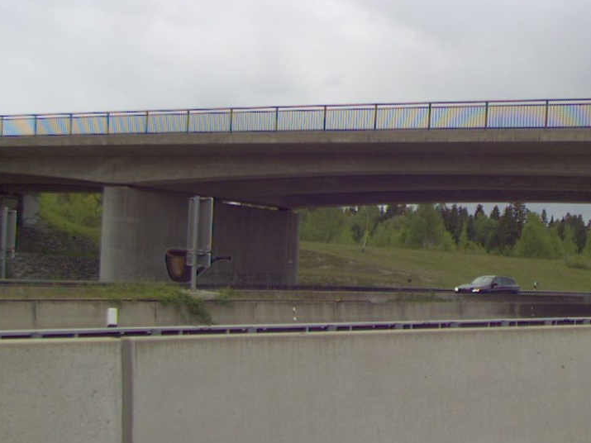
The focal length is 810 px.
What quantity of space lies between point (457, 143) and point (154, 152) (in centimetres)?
1718

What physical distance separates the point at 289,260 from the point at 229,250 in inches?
185

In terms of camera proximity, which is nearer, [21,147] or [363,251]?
[21,147]

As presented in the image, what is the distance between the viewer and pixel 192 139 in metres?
40.3

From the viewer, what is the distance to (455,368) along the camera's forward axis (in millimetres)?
4608

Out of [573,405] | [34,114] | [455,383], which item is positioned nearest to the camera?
[455,383]

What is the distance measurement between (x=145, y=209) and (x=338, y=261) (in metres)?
27.1

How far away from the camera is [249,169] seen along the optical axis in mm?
41154

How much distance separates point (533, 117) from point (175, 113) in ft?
57.8

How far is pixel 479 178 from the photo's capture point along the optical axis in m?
40.5

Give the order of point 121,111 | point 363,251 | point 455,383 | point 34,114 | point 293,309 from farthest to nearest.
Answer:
point 363,251 → point 34,114 → point 121,111 → point 293,309 → point 455,383

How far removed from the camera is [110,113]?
4323 cm

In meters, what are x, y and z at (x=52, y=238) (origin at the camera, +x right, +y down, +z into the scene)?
(-17.80, 1.32, 62.74)

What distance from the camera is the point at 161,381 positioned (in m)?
3.74

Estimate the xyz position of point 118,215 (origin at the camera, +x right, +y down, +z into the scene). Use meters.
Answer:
(-9.25, -0.24, 44.61)

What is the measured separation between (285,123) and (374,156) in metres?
4.34

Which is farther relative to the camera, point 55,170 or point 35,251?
point 35,251

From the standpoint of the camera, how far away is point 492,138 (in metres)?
33.0

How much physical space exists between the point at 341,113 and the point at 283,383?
3312 centimetres

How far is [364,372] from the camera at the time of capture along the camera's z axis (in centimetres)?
430

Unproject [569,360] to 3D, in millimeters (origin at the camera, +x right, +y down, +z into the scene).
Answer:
(1774, 864, 5073)

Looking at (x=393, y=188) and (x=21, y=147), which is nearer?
(x=393, y=188)

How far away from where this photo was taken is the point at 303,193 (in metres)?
46.4
